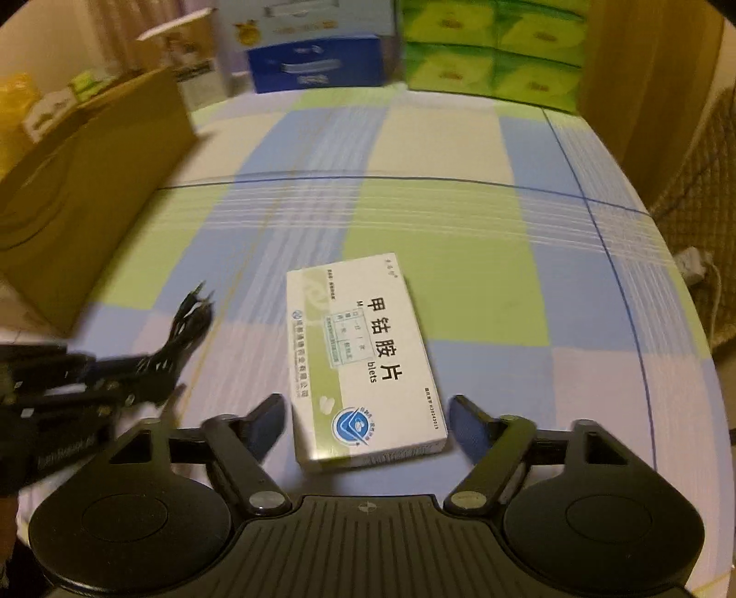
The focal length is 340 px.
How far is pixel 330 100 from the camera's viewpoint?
434mm

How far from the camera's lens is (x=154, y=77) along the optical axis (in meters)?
0.281

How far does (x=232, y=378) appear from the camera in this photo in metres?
0.201

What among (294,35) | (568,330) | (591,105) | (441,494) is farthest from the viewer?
(591,105)

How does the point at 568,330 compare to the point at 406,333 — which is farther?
the point at 568,330

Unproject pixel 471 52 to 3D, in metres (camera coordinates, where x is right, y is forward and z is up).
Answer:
(0.146, 0.360, 0.372)

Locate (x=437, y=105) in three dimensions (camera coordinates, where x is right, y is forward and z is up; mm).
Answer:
(97, 402, 293)

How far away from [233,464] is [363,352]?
94 millimetres

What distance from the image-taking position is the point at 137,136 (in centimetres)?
28.7

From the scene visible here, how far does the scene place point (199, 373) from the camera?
0.673 ft

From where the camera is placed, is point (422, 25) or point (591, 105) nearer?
point (422, 25)

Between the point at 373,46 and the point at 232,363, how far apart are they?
0.480 m

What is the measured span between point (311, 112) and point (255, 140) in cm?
9.4

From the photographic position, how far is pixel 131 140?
11.01 inches

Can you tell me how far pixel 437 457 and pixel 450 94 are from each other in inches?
19.23

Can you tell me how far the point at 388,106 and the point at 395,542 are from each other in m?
0.482

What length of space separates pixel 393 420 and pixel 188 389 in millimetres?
140

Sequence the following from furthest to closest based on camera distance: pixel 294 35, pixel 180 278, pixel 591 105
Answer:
pixel 591 105
pixel 294 35
pixel 180 278

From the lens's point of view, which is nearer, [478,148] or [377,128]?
[478,148]

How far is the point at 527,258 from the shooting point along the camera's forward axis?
0.241 meters

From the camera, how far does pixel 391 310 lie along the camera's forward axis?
6.62 inches

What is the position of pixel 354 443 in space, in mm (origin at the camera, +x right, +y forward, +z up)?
(-5, 136, -52)

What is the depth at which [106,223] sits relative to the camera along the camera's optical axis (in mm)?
272
